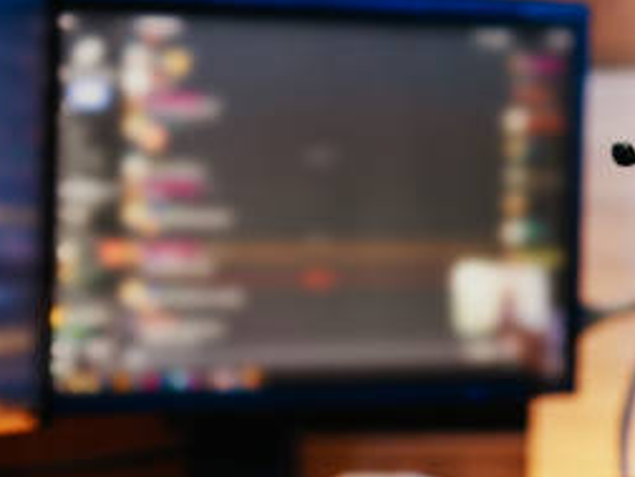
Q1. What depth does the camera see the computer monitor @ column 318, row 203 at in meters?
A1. about 2.06 m

